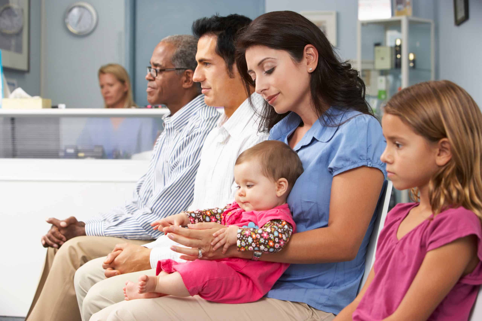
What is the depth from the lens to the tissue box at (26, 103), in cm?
249.4
